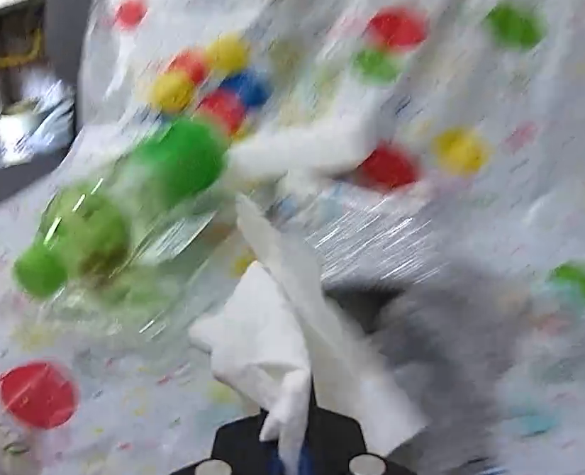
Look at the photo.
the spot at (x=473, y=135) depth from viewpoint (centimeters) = 34.4
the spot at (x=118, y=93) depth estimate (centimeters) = 45.4
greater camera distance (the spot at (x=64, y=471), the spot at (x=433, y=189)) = spot at (x=433, y=189)
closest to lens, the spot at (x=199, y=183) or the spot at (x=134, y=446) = spot at (x=134, y=446)
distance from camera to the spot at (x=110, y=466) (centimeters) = 17.0
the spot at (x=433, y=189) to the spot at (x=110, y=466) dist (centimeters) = 31.8
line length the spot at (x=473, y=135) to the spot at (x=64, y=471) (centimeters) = 37.6
